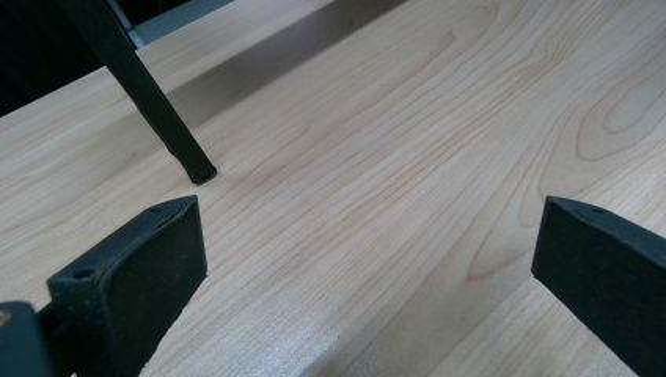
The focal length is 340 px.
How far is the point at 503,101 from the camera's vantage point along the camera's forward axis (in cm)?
24.9

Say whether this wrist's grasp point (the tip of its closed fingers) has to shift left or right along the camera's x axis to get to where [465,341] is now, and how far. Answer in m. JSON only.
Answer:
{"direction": "right", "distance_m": 0.047}

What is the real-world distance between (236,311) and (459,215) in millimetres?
132

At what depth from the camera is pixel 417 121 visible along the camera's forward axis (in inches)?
10.14

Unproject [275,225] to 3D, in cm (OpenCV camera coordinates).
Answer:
(-3.7, 2.3, 21.8)

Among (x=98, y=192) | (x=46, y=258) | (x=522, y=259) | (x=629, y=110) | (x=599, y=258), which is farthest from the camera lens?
(x=98, y=192)

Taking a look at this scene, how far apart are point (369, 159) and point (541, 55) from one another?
0.573 ft

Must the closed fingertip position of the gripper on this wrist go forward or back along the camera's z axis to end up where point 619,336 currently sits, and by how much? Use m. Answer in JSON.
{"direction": "back", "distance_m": 0.042}

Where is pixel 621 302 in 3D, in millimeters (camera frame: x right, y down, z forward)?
(60, 24, 70)

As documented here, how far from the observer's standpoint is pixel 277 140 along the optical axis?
0.286 metres

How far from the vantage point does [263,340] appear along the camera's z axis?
16.7cm

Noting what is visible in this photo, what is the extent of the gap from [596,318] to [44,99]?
704mm

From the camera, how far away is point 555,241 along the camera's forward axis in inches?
3.42

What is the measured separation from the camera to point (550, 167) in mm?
198

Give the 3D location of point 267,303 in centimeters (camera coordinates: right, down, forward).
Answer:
(-3.5, 6.1, 18.0)

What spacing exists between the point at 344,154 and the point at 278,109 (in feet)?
0.346

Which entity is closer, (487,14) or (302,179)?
(302,179)

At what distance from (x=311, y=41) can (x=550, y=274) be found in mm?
397

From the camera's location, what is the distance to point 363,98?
298 millimetres

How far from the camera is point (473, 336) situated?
0.145 meters

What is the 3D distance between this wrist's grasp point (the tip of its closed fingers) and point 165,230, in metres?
0.060

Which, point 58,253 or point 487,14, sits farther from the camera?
point 487,14

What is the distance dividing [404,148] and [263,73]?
0.225m

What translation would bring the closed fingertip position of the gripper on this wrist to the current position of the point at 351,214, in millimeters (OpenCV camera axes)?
(1, 8, 96)

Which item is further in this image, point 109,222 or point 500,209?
point 109,222

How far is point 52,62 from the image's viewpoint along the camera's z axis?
4.714 feet

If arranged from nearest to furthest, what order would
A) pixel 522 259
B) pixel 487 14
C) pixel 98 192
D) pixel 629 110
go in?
pixel 522 259, pixel 629 110, pixel 98 192, pixel 487 14
